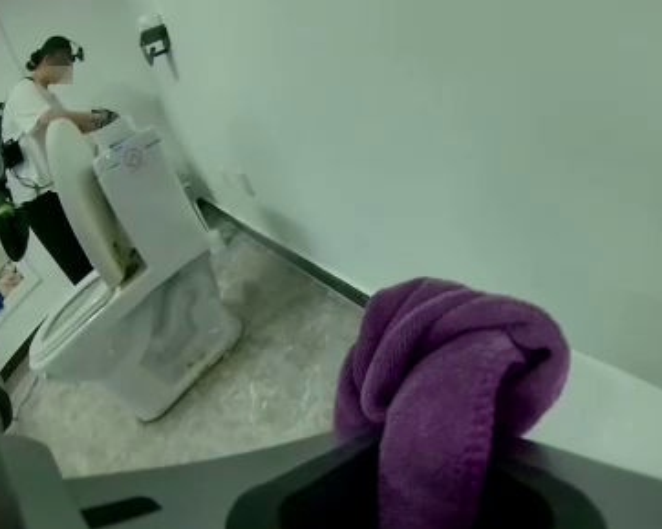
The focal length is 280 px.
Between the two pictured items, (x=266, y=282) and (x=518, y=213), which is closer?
(x=518, y=213)

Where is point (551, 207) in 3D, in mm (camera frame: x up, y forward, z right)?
(77, 266, 261)

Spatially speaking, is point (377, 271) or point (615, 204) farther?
point (377, 271)

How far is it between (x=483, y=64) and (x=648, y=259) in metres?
0.298

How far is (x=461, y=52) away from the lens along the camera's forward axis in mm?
257

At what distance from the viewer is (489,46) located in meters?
0.228

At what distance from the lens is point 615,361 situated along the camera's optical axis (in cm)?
26.8

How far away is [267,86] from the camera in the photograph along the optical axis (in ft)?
2.070

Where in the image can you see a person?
(41, 152)

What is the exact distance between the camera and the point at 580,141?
0.201 meters

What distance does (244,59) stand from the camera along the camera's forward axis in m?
0.639

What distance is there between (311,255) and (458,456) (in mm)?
989

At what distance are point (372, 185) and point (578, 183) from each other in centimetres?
37.0

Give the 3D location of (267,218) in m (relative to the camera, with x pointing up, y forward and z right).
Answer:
(0.190, 1.205, -0.266)

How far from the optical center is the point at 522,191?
0.951 feet

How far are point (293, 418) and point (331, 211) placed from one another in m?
0.545

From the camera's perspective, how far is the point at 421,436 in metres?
0.073

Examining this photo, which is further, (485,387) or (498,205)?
(498,205)
